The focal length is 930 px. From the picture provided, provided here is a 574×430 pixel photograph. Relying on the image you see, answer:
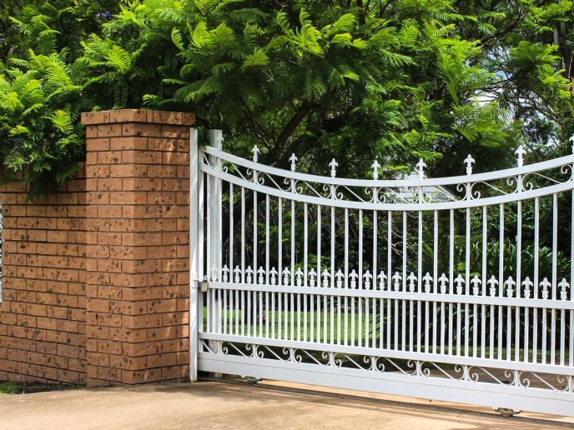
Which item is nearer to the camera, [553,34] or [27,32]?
[27,32]

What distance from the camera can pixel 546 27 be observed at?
32.5ft

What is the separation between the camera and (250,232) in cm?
1122

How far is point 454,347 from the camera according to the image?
814cm

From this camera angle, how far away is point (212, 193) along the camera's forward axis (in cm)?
792

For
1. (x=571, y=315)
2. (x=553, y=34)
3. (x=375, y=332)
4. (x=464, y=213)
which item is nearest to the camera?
(x=571, y=315)

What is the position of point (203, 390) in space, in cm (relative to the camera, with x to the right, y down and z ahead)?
(-67, 141, 745)

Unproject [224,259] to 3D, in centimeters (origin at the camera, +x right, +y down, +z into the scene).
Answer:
(-67, 47, 986)

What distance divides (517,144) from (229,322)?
3.37 metres

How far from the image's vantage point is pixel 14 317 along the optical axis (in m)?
9.03

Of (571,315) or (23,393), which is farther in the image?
(23,393)

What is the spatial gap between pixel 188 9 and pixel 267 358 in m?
2.98

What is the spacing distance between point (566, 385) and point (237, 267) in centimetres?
286

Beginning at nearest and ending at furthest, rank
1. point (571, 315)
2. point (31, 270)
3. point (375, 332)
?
1. point (571, 315)
2. point (375, 332)
3. point (31, 270)

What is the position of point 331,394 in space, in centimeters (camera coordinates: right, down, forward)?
(35, 140, 721)

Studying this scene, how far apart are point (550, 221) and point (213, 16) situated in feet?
22.6

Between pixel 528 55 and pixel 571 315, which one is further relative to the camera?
pixel 528 55

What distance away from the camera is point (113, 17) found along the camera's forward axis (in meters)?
9.74

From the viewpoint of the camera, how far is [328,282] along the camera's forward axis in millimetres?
7169

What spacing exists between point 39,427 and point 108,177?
231 cm

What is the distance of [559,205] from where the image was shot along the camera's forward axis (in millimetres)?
12817

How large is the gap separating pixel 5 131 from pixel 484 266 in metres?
4.39

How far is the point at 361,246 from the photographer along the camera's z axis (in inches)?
270
